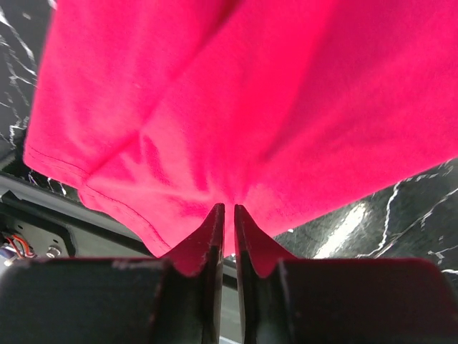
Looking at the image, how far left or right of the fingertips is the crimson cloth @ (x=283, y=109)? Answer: Right by 0.027 m
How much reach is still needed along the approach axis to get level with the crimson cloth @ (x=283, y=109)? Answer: Approximately 0.031 m
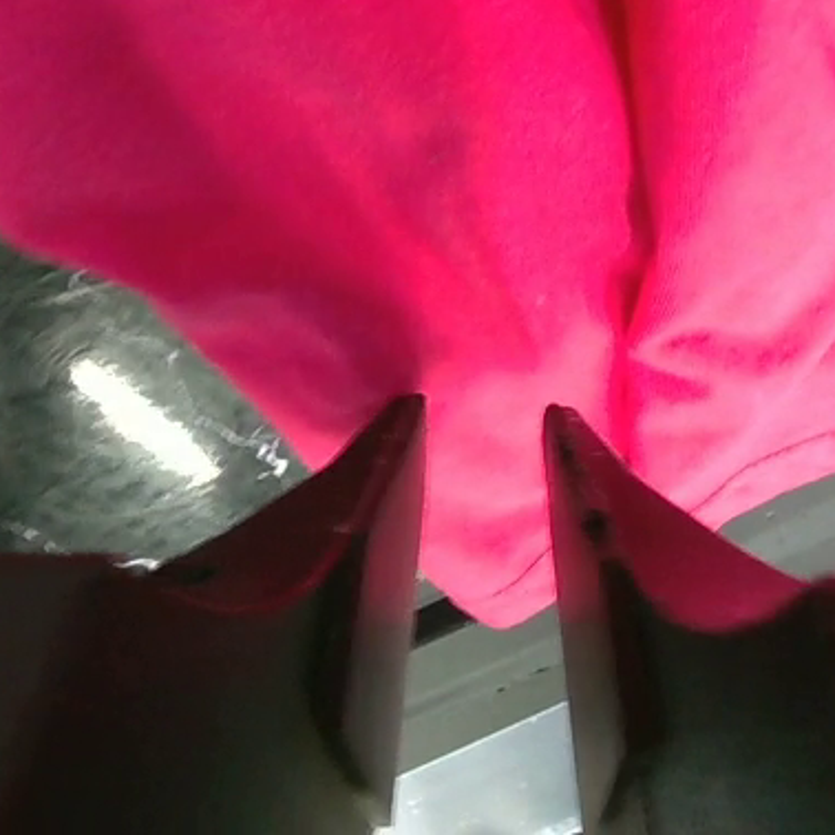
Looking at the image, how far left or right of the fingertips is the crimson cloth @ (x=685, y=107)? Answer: Right by 0.028 m
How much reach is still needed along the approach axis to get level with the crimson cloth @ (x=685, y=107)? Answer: Approximately 0.016 m
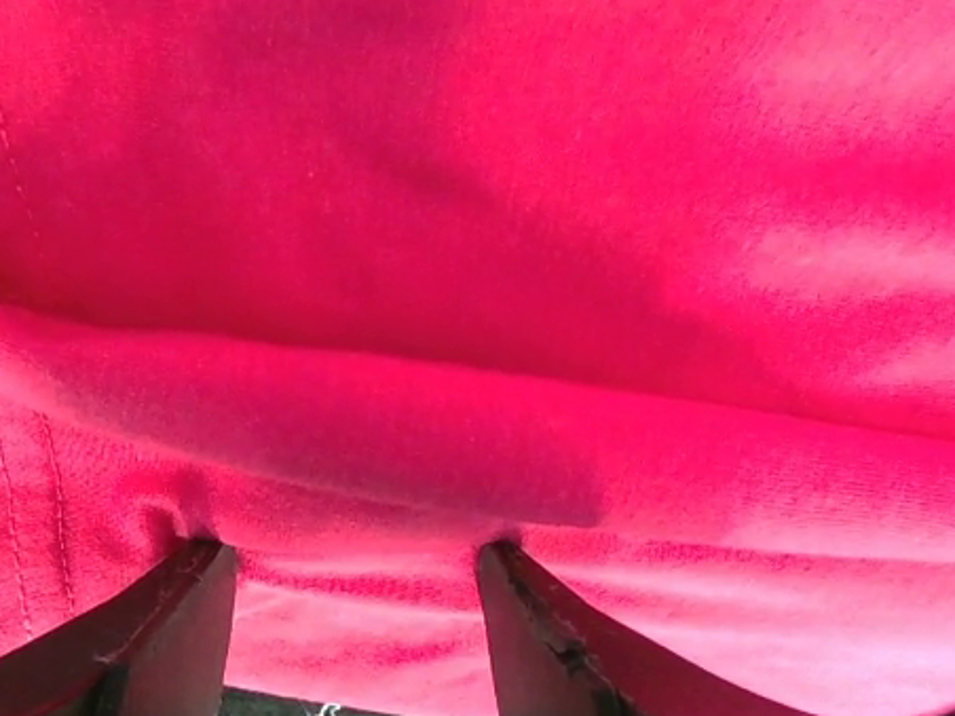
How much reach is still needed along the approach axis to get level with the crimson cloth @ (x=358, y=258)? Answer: Approximately 0.006 m
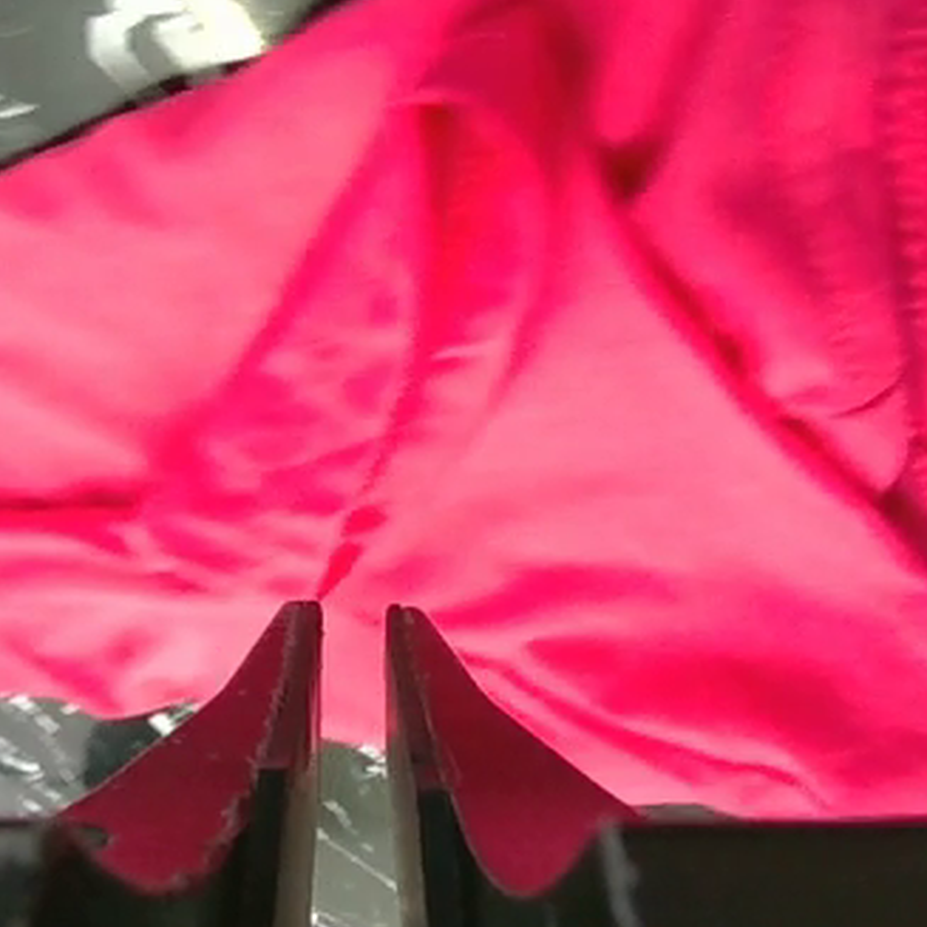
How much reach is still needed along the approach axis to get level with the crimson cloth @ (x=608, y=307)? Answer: Approximately 0.060 m
